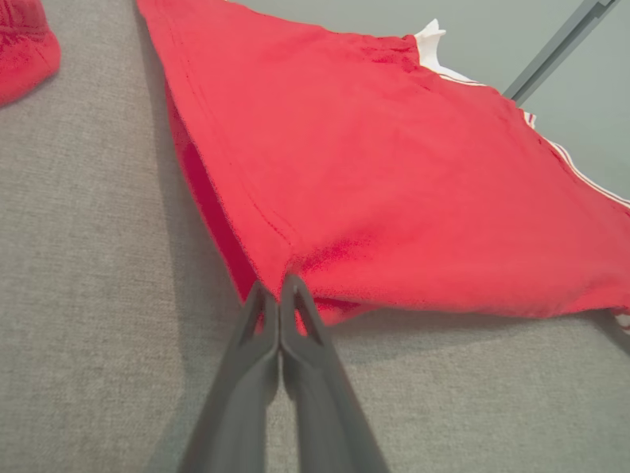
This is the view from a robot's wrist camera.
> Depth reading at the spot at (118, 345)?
About 5.1 inches
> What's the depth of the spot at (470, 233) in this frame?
About 8.8 inches
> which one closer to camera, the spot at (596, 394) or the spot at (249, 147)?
The spot at (249, 147)
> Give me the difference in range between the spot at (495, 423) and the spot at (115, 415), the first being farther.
About 2.6 inches
